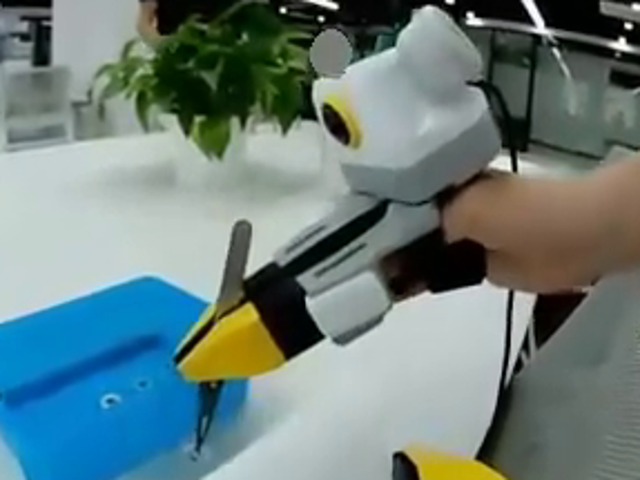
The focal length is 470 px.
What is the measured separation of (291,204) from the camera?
764mm

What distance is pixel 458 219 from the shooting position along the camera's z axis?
0.201 metres

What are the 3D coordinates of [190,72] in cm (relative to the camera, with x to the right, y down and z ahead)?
(-19.5, -26.6, 69.1)

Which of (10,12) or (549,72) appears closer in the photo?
(10,12)

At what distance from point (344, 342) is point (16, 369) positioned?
8.54 inches

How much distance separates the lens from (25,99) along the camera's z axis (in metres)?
2.403

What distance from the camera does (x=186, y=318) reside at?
13.12 inches

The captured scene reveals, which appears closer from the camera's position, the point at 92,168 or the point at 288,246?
the point at 288,246

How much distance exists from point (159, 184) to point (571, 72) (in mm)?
5535

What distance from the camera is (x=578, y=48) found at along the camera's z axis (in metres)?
4.662

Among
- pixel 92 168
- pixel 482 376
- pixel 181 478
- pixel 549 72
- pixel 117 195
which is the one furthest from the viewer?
pixel 549 72

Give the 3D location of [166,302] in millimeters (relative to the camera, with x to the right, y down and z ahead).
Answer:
(-115, 48, 342)

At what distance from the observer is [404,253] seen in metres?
0.198

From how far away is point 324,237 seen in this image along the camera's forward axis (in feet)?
0.774

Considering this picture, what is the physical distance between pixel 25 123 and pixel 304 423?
114.45 inches

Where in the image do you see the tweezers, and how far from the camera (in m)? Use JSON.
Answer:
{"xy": [208, 414], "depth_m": 0.221}

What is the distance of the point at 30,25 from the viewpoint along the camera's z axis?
162.75 inches

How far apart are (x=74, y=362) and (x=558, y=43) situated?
594.5 cm
